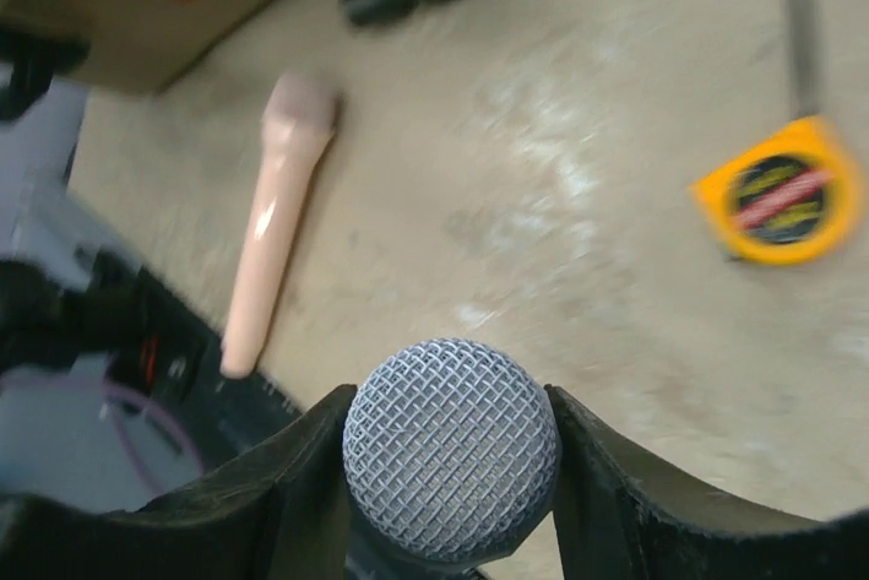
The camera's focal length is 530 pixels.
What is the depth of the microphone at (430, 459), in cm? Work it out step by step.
Real size ≈ 4.0 cm
Edges: (347, 481), (556, 426)
Size in the image = sqrt((556 - 347)^2 + (481 - 426)^2) = 216 px
Distance = focal length * real size / size in the image = 530 * 4.0 / 216 = 9.8 cm
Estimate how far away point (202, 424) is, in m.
0.488
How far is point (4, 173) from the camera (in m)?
0.639
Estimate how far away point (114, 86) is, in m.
0.477
